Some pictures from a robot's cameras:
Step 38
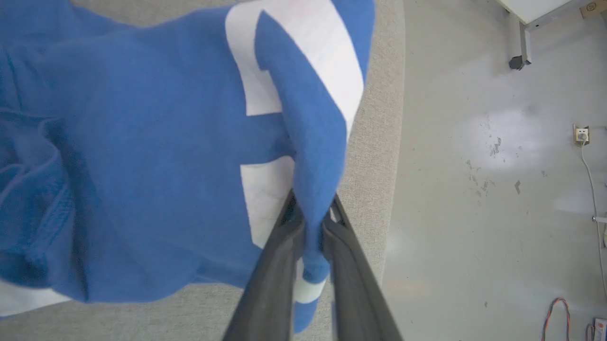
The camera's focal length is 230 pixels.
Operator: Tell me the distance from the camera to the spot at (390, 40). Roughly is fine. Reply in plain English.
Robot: From where the picture was taken, the spot at (390, 40) is about 26 cm away.
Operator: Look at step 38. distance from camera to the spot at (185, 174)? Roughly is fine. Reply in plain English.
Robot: Looking through the camera, the spot at (185, 174) is about 12 cm away.
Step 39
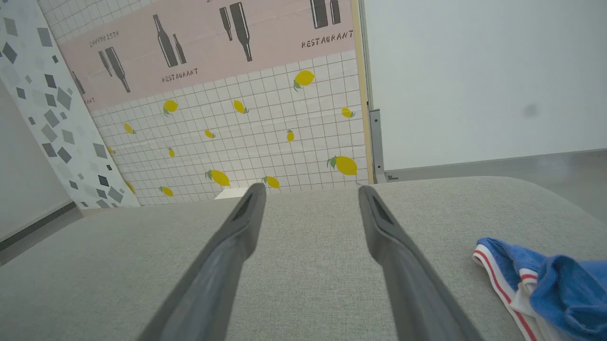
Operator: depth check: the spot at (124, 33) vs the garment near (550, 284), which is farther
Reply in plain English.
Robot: Out of the spot at (124, 33) and the garment near (550, 284), the one further from the camera is the spot at (124, 33).
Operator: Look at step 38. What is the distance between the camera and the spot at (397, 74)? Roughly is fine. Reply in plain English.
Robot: The spot at (397, 74) sits 27 cm from the camera.
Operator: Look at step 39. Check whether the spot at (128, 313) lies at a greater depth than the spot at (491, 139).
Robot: no
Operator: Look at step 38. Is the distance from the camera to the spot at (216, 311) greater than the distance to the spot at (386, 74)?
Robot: no
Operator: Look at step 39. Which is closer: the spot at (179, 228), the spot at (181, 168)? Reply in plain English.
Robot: In the comparison between the spot at (179, 228) and the spot at (181, 168), the closer to the camera is the spot at (179, 228).
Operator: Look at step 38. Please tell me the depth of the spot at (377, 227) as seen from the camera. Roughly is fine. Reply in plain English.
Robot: The spot at (377, 227) sits 24 cm from the camera.
